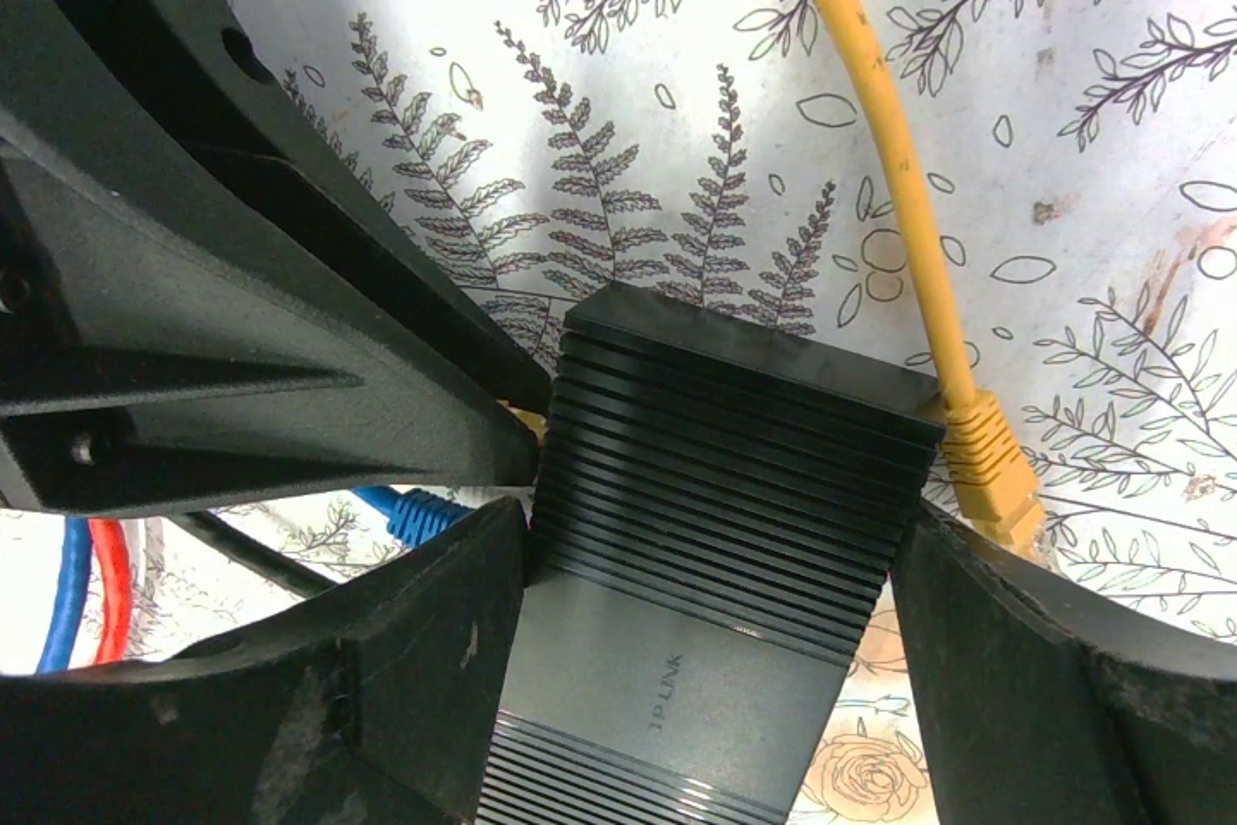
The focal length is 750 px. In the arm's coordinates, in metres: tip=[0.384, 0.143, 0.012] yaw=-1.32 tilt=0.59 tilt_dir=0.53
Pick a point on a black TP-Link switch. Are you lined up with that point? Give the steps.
Black TP-Link switch: at (698, 516)
Spot straight below the gripper: (707, 512)
Offset right in the image ≈ 0.002 m
Offset up in the image ≈ 0.007 m
Image right, in the arm's axes = (cos(yaw), sin(yaw)) = (cos(-1.32), sin(-1.32)) = (0.248, -0.969)
Image up, in the arm's axes = (-sin(yaw), cos(yaw)) = (0.969, 0.248)
Move = offset right * image right + offset up * image up = 0.002 * (0.248, -0.969) + 0.007 * (0.969, 0.248) = (0.007, 0.000) m
Target = tip + move = (0.384, 0.143) + (0.007, 0.000) = (0.391, 0.143) m
Length of the move = sqrt(0.007^2 + 0.000^2) = 0.007 m
Lined up (within 0.02 m)? 0.007 < 0.02, so yes
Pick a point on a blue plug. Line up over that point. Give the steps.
Blue plug: at (404, 511)
Spot straight below the gripper: (707, 512)
Offset right in the image ≈ -0.067 m
Offset up in the image ≈ -0.003 m
Image right, in the arm's axes = (cos(yaw), sin(yaw)) = (cos(-1.32), sin(-1.32)) = (0.248, -0.969)
Image up, in the arm's axes = (-sin(yaw), cos(yaw)) = (0.969, 0.248)
Move = offset right * image right + offset up * image up = -0.067 * (0.248, -0.969) + (-0.003) * (0.969, 0.248) = (-0.020, 0.064) m
Target = tip + move = (0.384, 0.143) + (-0.020, 0.064) = (0.364, 0.207) m
Length of the move = sqrt((-0.020)^2 + 0.064^2) = 0.067 m
Lined up to begin with (within 0.02 m)? 0.067 >= 0.02, so no
